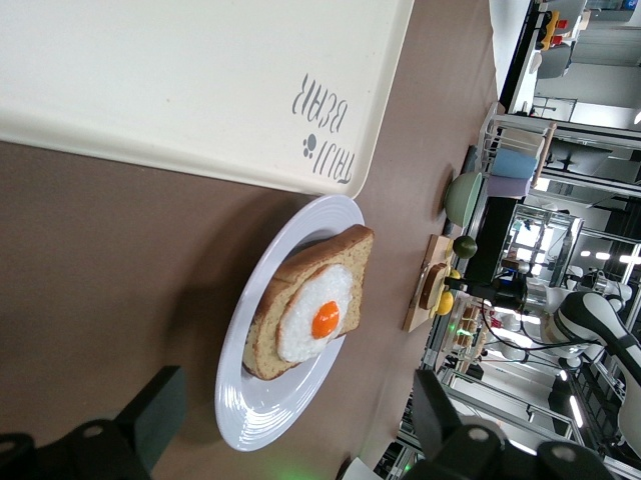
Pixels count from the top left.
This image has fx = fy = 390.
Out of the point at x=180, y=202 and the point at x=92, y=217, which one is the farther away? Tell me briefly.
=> The point at x=180, y=202, I'd say.
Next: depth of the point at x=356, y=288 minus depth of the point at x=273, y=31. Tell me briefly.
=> About 138 mm further away.
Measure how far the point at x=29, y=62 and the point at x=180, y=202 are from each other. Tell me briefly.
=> Best guess: 91 mm.
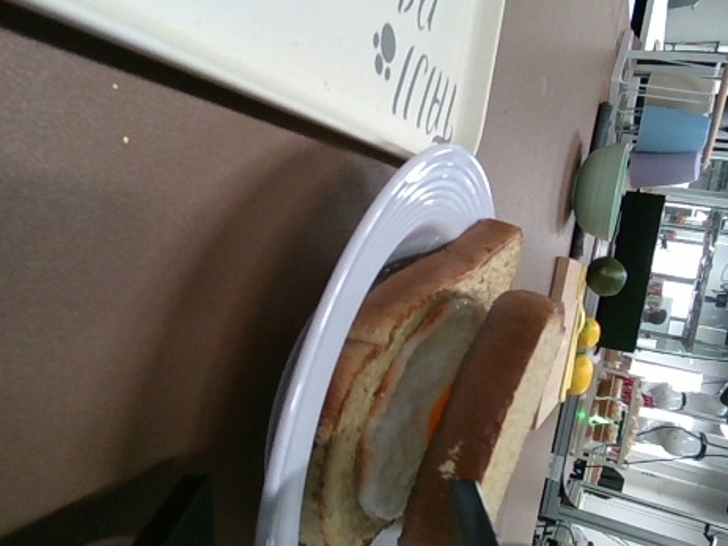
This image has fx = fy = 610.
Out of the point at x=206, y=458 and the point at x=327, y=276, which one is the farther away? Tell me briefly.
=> The point at x=327, y=276, I'd say.
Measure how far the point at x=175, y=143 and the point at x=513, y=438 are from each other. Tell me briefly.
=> Best guess: 141 mm.
